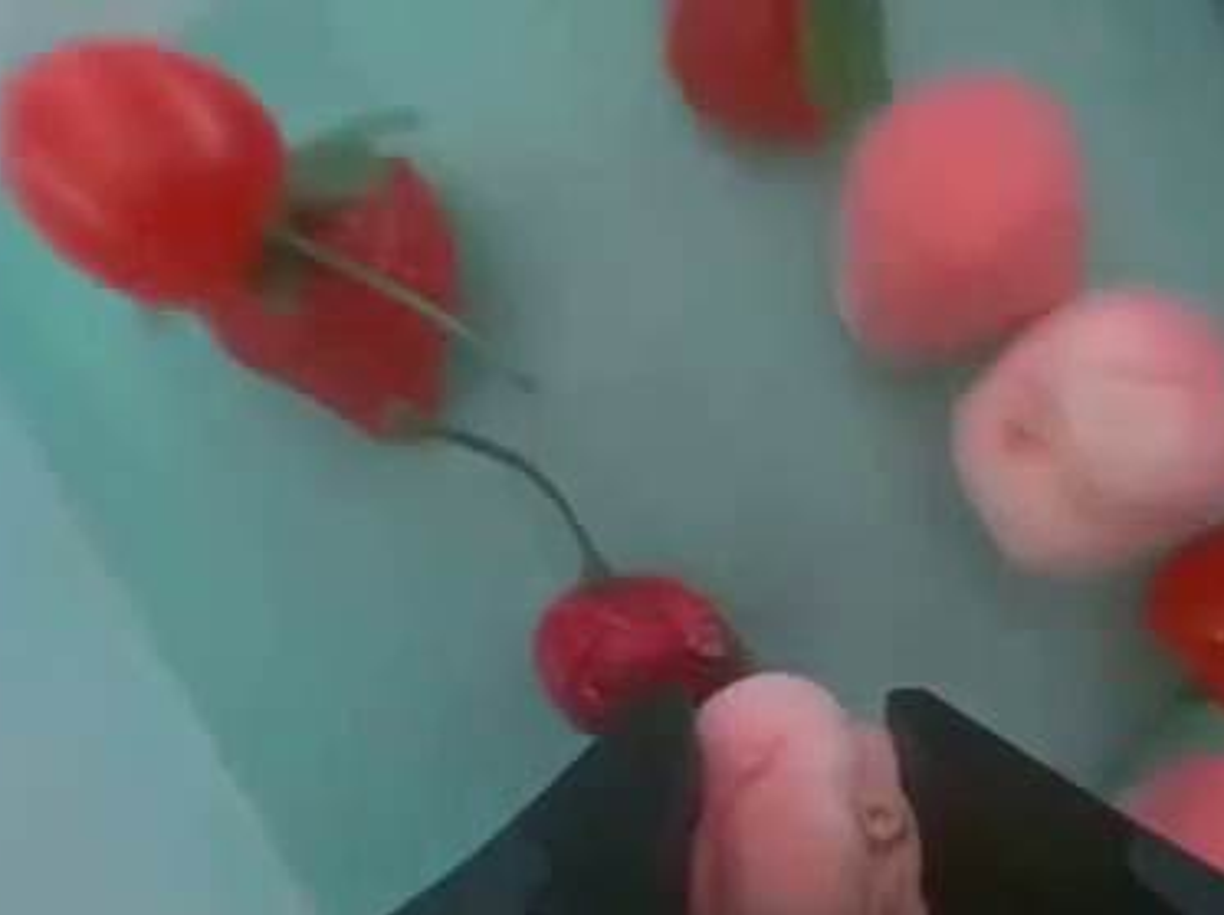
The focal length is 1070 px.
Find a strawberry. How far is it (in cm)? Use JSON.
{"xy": [772, 60], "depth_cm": 13.0}
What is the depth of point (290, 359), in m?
0.12
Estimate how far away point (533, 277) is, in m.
0.15
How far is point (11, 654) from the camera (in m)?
0.16
